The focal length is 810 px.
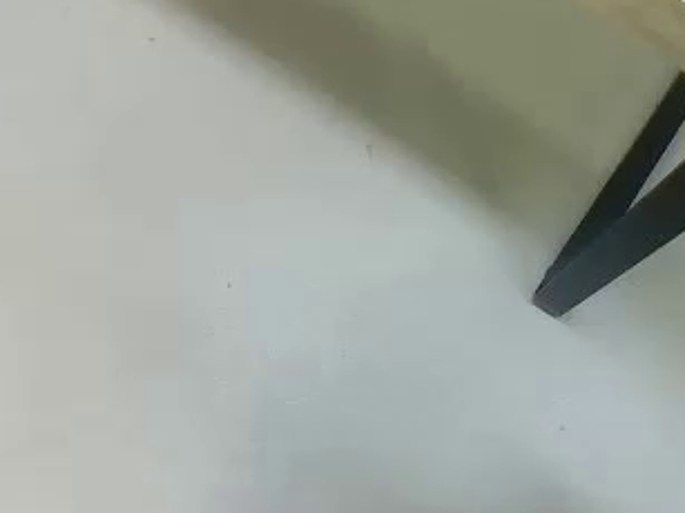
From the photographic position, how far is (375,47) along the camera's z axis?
26.8 centimetres

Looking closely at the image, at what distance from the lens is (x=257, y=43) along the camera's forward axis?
0.273 meters

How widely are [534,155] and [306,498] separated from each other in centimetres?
12.8

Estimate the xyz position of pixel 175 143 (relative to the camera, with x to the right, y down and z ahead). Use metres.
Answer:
(-0.056, -0.038, 0.268)

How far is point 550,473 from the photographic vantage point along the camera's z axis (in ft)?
0.750

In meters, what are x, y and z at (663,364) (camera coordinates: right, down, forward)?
(0.097, 0.032, 0.233)

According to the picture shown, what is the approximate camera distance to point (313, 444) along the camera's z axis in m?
0.239

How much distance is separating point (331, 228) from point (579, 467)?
105mm

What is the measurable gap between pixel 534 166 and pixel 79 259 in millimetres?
151

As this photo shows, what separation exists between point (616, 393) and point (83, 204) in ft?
0.601

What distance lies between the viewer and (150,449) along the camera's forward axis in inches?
9.62

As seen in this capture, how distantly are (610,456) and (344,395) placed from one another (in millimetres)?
82

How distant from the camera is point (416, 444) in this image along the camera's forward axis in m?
0.235

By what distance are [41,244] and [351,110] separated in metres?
0.113

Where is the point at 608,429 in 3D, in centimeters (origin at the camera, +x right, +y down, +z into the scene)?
(7.9, 5.1, 23.0)

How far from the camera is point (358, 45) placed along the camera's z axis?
0.269m

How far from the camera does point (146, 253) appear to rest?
260 mm

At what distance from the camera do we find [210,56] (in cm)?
27.4
